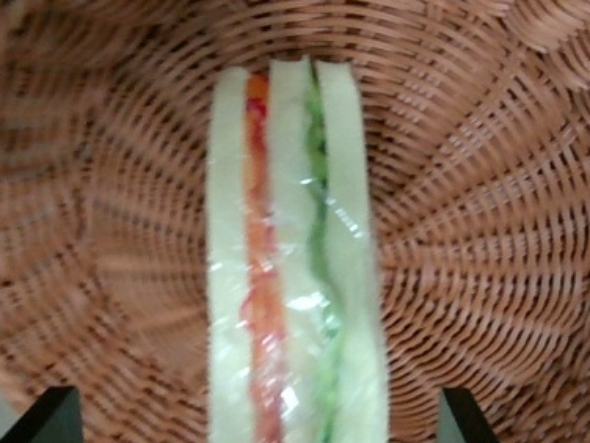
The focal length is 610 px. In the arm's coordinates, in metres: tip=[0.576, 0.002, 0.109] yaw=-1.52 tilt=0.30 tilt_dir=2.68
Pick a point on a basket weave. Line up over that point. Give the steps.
Basket weave: pixel (576, 165)
Spot straight below the gripper: (272, 371)
Error right in the image ≈ 0.097 m
Error up in the image ≈ 0.035 m
Image right, in the arm's axes = (cos(yaw), sin(yaw)) = (cos(-1.52), sin(-1.52)) = (0.051, -0.999)
Image up, in the arm's axes = (-sin(yaw), cos(yaw)) = (0.999, 0.051)
Move = error right × image right + error up × image up = 0.097 × (0.051, -0.999) + 0.035 × (0.999, 0.051) = (0.040, -0.095) m
New position = tip + move = (0.576, 0.002) + (0.040, -0.095) = (0.616, -0.093) m
Length of the move = √(0.040² + (-0.095)²) = 0.103 m
Already lined up (within 0.02 m)? 0.103 ≥ 0.02, so no
